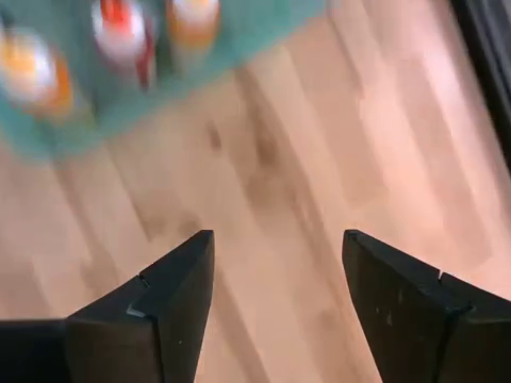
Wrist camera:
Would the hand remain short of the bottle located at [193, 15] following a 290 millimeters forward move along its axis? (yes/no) no
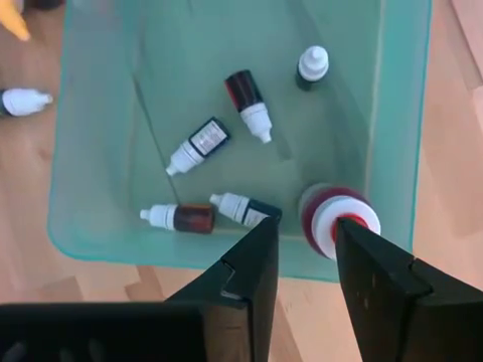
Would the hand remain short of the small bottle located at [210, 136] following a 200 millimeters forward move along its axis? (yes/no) no
